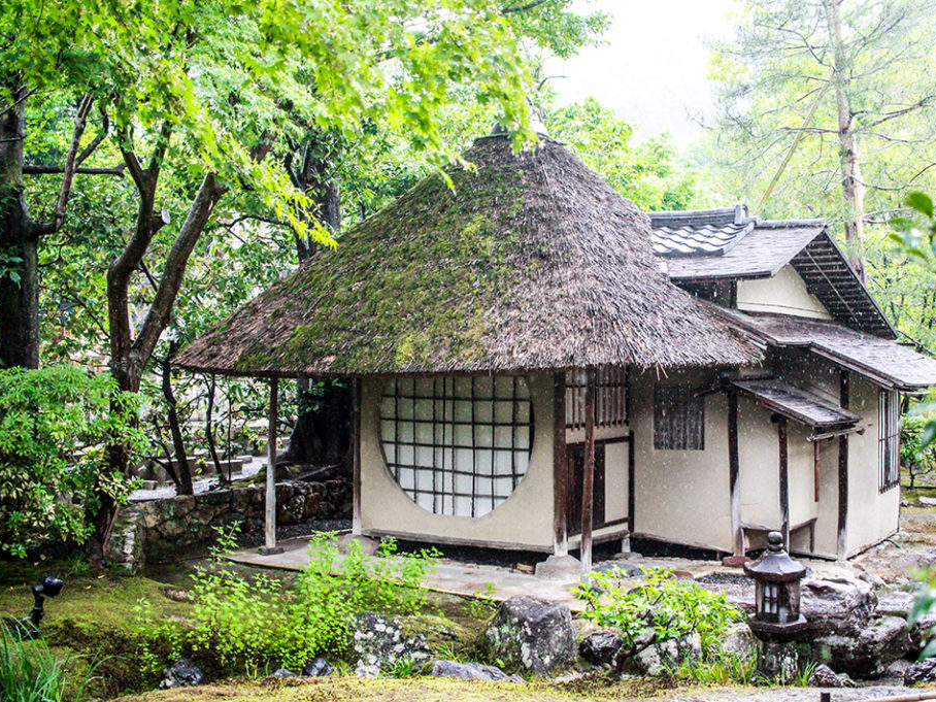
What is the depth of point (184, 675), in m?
6.109
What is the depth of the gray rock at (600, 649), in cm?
671.5
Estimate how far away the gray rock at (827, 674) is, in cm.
676.2
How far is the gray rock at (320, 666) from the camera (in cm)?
628.5
